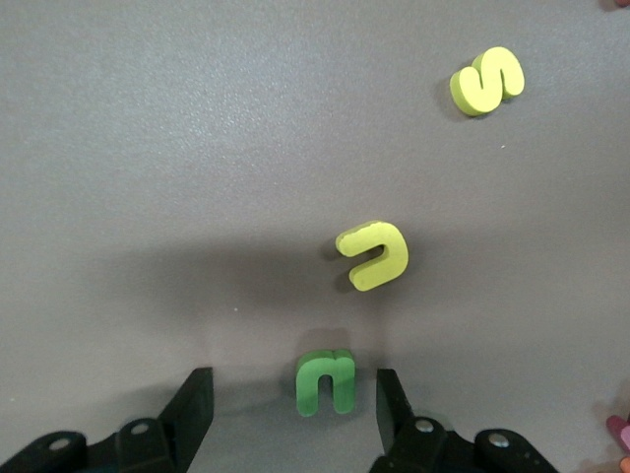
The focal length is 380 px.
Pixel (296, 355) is 0.0 cm above the table.
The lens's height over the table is 14.4 cm.
